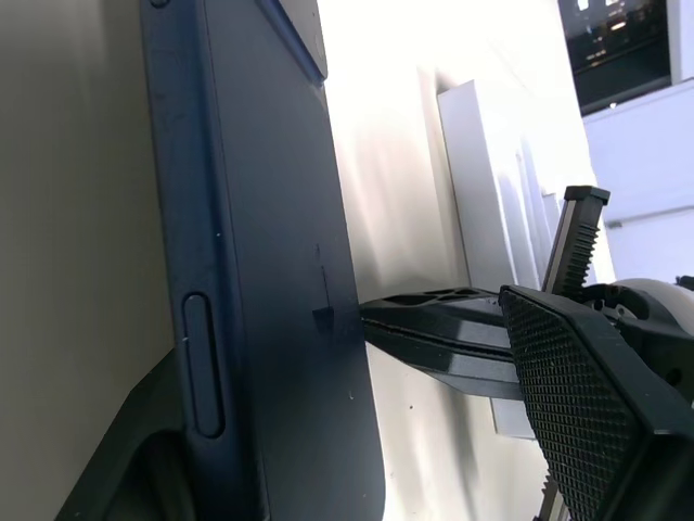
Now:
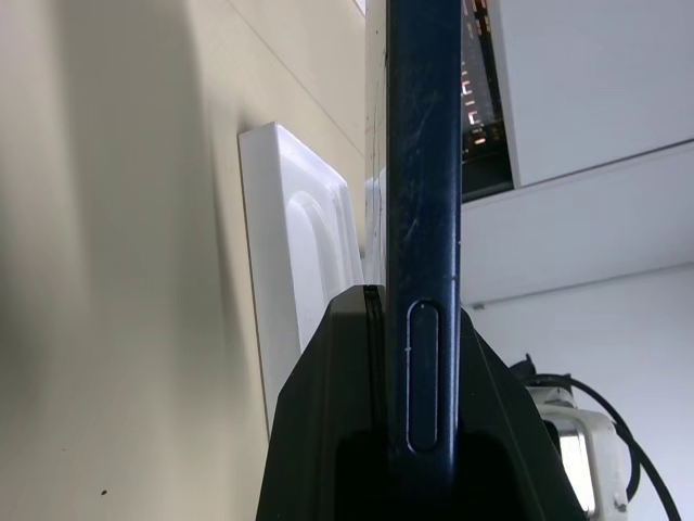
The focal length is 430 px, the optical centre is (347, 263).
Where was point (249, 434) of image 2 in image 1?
hidden
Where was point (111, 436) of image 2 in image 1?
hidden
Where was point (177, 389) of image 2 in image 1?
hidden
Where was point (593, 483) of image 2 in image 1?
out of view
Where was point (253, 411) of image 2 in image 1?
hidden
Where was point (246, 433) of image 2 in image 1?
hidden
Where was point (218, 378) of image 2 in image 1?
hidden
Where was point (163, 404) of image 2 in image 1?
hidden
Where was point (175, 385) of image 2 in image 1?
hidden
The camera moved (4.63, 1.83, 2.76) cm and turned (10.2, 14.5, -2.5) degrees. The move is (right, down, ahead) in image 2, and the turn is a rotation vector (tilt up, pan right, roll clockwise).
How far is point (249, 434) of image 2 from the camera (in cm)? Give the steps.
Same point in image 1: hidden, so can't triangulate
Depth: about 17.1 cm
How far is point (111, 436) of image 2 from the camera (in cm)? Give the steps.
Same point in image 1: hidden, so can't triangulate
Depth: about 11.7 cm
